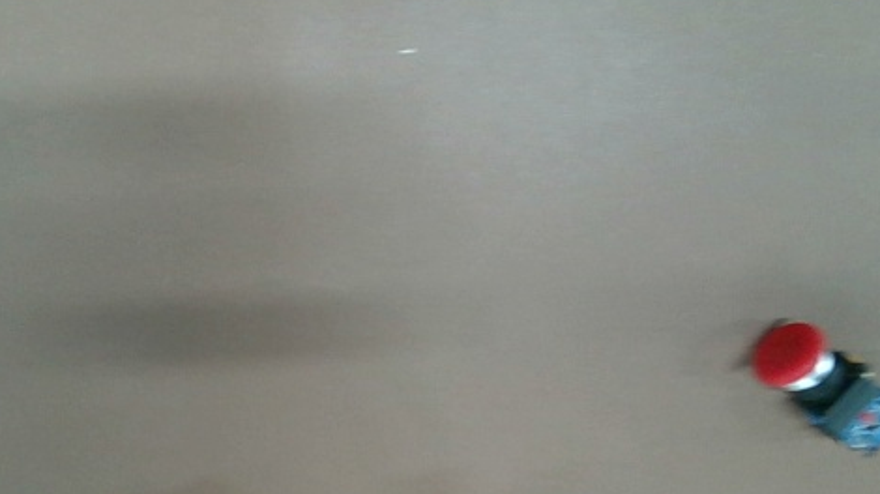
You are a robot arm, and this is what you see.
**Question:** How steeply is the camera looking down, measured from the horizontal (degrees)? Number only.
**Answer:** 77

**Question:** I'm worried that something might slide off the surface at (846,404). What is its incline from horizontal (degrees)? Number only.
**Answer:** 13

